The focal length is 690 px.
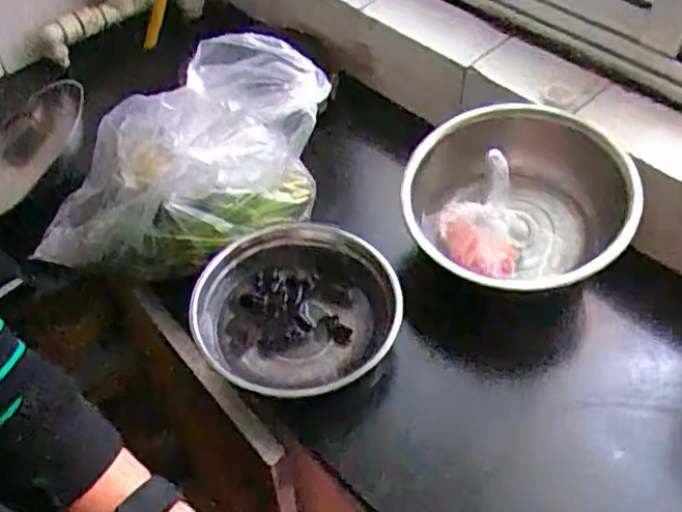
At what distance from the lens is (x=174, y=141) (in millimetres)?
672

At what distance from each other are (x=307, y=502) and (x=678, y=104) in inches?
25.15

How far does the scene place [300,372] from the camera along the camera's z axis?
0.761 meters

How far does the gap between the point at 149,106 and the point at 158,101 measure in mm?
24

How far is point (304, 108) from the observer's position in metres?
0.694

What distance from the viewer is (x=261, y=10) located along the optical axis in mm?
1201

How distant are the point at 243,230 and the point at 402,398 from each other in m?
0.285

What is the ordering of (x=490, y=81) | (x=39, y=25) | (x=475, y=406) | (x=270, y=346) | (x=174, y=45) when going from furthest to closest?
(x=174, y=45), (x=39, y=25), (x=490, y=81), (x=475, y=406), (x=270, y=346)

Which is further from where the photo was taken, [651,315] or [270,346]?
[651,315]

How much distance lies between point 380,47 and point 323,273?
1.343 ft

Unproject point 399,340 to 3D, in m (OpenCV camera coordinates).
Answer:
(0.071, 0.103, 0.849)

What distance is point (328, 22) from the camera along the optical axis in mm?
1099

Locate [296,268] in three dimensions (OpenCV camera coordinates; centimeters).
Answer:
(-5.2, 1.5, 81.5)

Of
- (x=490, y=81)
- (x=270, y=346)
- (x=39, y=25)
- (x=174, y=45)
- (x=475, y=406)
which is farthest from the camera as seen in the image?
(x=174, y=45)

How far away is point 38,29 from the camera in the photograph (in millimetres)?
1076

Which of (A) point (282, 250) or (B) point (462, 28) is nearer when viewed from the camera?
(A) point (282, 250)

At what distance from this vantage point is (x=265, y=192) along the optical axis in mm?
847

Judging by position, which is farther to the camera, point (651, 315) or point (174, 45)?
point (174, 45)

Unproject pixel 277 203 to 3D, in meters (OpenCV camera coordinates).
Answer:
(-0.079, -0.064, 0.847)

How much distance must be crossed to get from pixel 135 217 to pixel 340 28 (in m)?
0.497

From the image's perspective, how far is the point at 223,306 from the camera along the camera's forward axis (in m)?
0.760

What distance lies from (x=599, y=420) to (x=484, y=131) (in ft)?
1.240

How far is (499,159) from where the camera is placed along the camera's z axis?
726mm
